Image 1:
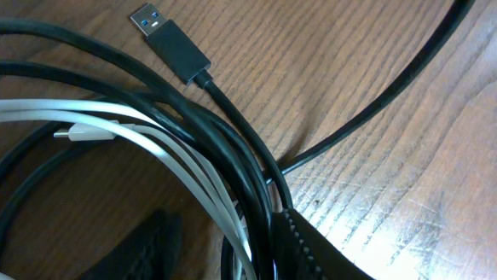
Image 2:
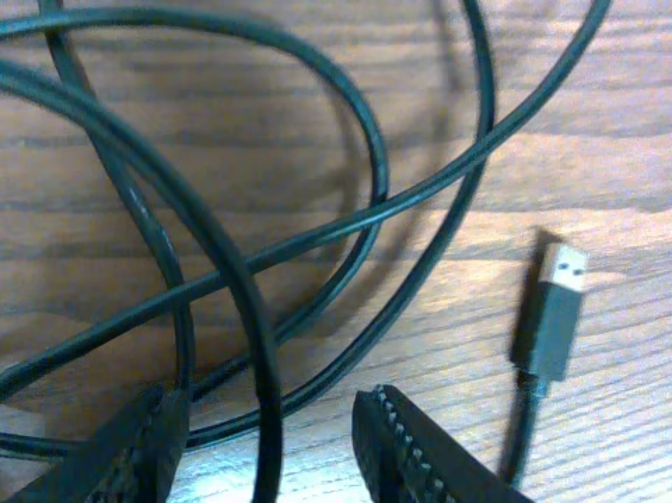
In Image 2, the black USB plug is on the right.
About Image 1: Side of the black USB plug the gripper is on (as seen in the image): right
